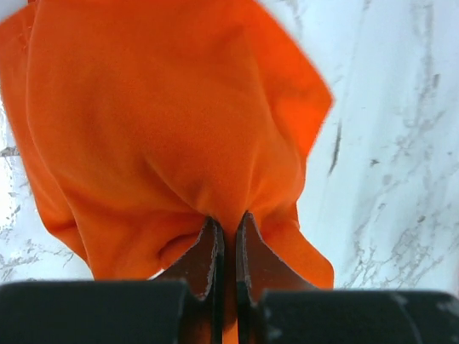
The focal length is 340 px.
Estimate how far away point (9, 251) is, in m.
0.210
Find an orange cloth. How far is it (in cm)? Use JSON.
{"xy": [165, 108], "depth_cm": 14.4}
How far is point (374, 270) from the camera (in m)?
0.390
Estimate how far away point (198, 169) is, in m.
0.136
